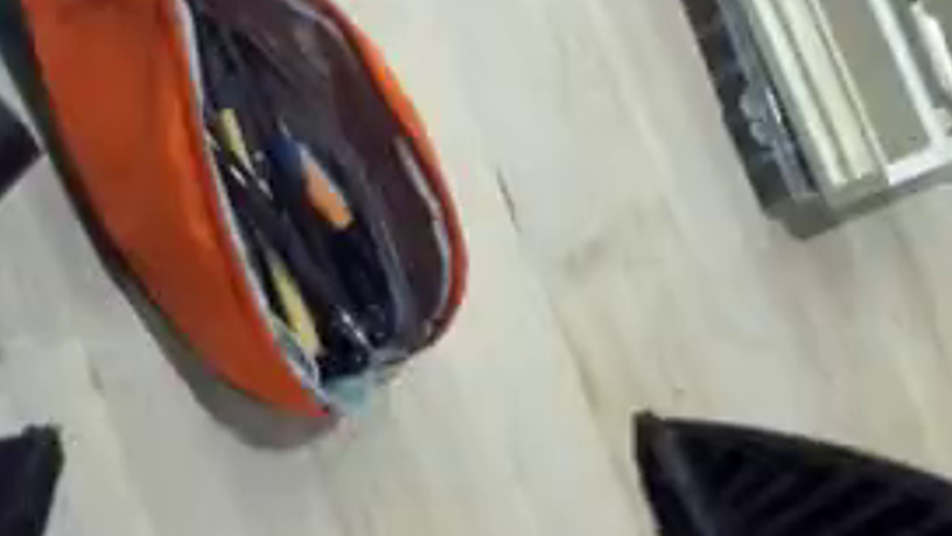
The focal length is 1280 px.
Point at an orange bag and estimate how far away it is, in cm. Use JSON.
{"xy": [232, 127], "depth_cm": 51.6}
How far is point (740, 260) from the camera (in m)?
0.64
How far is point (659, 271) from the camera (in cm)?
62.3
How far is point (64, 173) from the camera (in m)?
0.53
